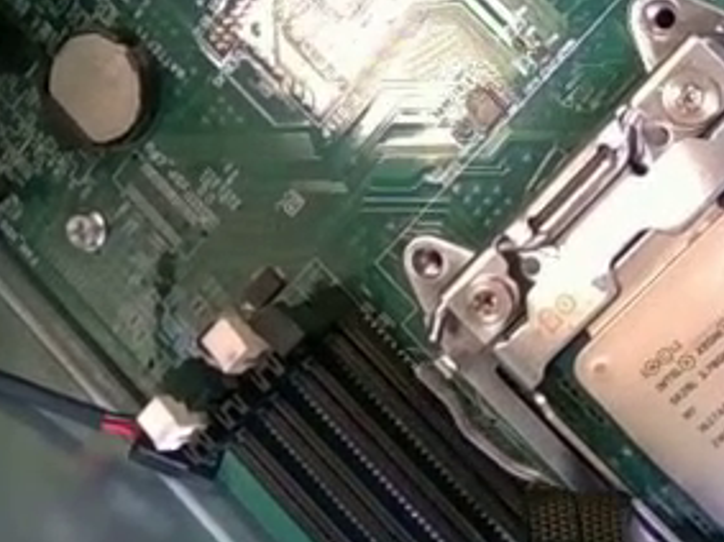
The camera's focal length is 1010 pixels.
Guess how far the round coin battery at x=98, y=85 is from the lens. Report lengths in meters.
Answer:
0.188 meters
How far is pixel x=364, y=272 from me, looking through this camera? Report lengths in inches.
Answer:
7.0 inches
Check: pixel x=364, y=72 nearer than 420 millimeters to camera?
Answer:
yes
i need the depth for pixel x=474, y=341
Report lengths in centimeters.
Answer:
16.9 centimeters
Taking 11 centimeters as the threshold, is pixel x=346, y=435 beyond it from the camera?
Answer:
yes
